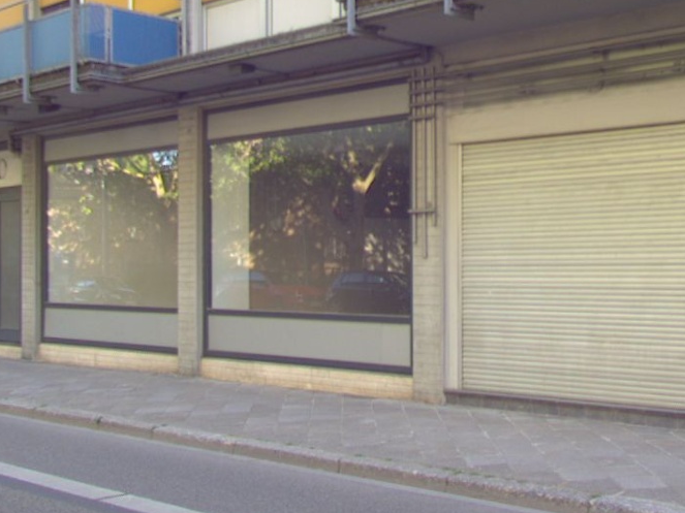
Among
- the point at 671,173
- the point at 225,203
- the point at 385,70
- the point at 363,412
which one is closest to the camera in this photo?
the point at 671,173

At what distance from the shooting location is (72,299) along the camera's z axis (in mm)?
16417

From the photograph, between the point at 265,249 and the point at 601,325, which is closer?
the point at 601,325

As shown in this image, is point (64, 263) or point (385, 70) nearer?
point (385, 70)

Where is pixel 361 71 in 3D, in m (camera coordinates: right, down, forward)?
(0.21, -1.92, 10.98)

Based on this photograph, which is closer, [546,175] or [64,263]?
[546,175]

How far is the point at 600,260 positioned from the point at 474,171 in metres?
1.66

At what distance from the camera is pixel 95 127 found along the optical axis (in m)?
14.9

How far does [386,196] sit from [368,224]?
86cm

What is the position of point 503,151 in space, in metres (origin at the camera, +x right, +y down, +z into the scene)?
(1.58, -0.99, 9.97)

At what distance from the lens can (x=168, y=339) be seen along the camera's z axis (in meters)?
13.7

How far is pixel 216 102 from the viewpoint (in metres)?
12.9

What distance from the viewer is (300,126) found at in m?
12.0

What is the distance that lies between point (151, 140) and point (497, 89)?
5788mm

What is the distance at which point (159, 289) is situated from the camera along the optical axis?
17.6m

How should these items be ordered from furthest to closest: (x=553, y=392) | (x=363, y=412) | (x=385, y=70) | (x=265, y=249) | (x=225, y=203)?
(x=265, y=249), (x=225, y=203), (x=385, y=70), (x=363, y=412), (x=553, y=392)

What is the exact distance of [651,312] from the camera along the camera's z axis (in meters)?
8.87

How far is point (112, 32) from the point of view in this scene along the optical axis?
41.4ft

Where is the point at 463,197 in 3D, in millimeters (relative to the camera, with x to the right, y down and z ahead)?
(1222, -579, 10291)

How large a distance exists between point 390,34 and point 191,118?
13.8 feet

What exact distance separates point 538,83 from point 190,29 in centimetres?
539

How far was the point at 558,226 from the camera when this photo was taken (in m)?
9.56

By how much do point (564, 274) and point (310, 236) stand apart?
11.0 m
